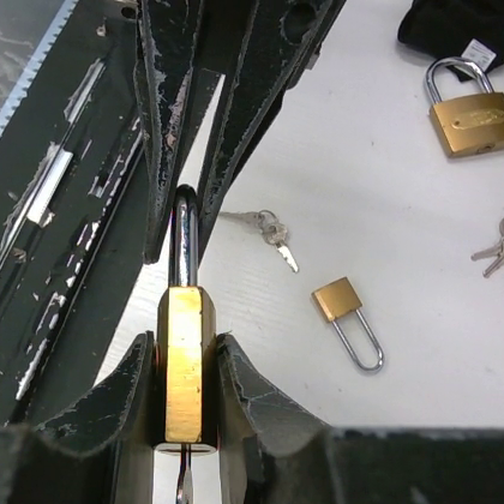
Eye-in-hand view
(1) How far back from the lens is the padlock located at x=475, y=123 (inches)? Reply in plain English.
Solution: The padlock located at x=475, y=123 appears at a camera distance of 15.6 inches.
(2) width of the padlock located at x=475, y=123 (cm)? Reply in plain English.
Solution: For the padlock located at x=475, y=123, the width is 6.6 centimeters.
